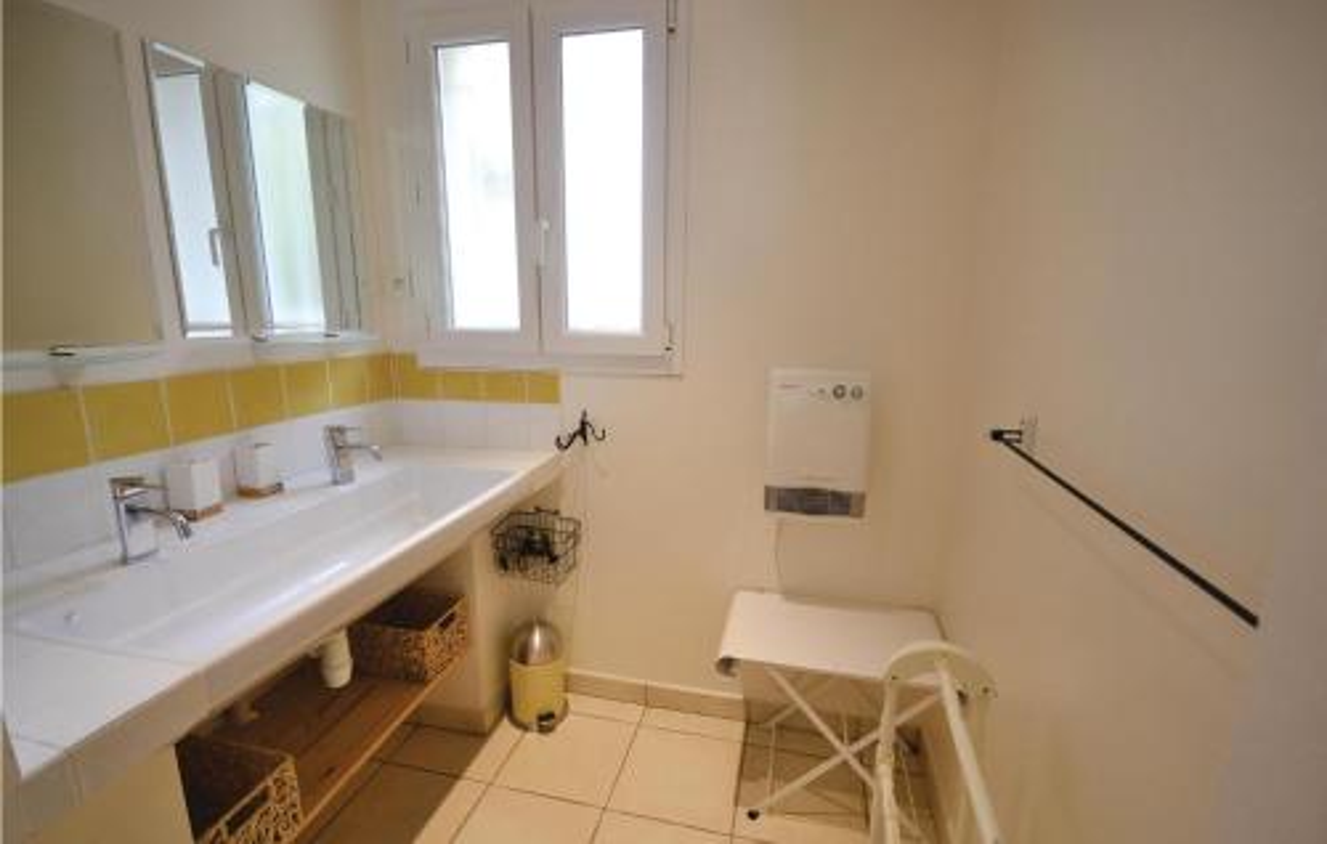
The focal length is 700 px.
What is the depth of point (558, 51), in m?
1.50
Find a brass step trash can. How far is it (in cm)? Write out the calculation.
Pixel: (537, 678)
Edge pixels: (537, 619), (540, 731)
Size in the image = √((540 − 537)² + (731 − 619)²) = 112 px
Real size ≈ 26.7 cm
Depth = focal length × real size ÷ size in the image = 700 × 26.7 ÷ 112 = 166.9 cm
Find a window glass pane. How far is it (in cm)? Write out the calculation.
Pixel: (603, 179)
Edge pixels: (603, 33), (606, 333)
Size in the image = √((606 − 603)² + (333 − 33)²) = 300 px
Real size ≈ 66.5 cm
Depth = focal length × real size ÷ size in the image = 700 × 66.5 ÷ 300 = 155.2 cm
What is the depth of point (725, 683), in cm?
173.9
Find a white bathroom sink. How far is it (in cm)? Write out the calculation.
Pixel: (256, 561)
Edge pixels: (17, 630), (510, 471)
Size in the image = √((510 − 17)² + (630 − 471)²) = 518 px
Real size ≈ 86.8 cm
Depth = focal length × real size ÷ size in the image = 700 × 86.8 ÷ 518 = 117.3 cm
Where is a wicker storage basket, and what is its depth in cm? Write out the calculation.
Pixel: (412, 635)
Edge pixels: (351, 651), (468, 619)
Size in the image = √((468 − 351)² + (651 − 619)²) = 121 px
Real size ≈ 24.8 cm
Depth = focal length × real size ÷ size in the image = 700 × 24.8 ÷ 121 = 143.5 cm
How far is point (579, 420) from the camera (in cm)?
166.3
